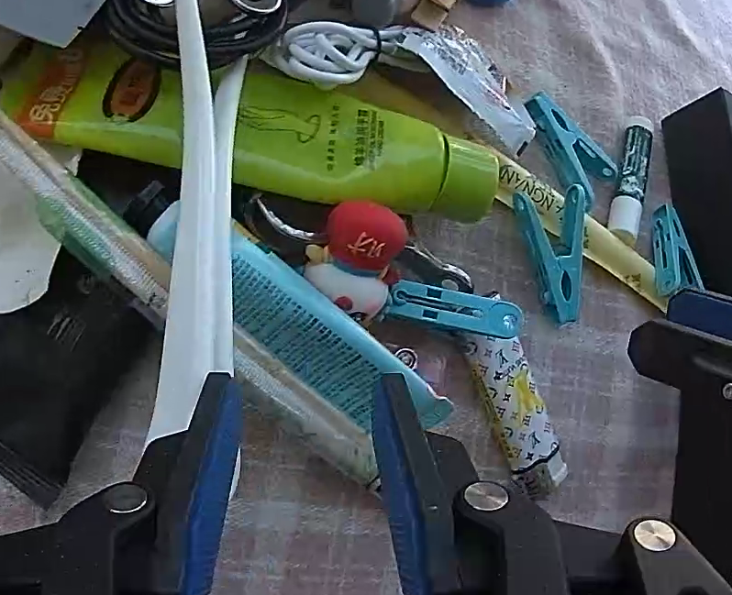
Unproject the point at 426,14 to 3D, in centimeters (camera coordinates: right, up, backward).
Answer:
(2.5, 10.6, -19.2)

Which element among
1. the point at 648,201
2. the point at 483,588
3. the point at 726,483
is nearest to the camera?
the point at 483,588

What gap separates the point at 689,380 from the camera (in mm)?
151

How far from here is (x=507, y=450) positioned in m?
0.199

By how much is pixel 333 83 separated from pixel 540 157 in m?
0.118

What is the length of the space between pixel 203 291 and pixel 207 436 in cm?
4.0

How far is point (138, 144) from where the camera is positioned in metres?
0.140

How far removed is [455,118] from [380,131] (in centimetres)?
5.7

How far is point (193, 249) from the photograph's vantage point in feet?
0.411

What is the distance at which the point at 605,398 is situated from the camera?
0.753 feet

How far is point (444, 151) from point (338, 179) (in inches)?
1.37

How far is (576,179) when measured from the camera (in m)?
0.229

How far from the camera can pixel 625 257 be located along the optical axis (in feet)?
0.770

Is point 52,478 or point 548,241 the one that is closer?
point 52,478

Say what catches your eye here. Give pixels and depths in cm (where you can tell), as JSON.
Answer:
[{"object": "blue comb", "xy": [316, 329], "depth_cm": 15.6}, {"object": "green tube", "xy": [282, 142], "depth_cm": 15.7}, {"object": "white band", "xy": [194, 186]}]

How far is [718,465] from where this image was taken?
22.1cm

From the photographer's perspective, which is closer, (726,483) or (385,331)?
(385,331)

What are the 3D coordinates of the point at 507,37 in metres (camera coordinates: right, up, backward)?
(0.071, 0.122, -0.243)
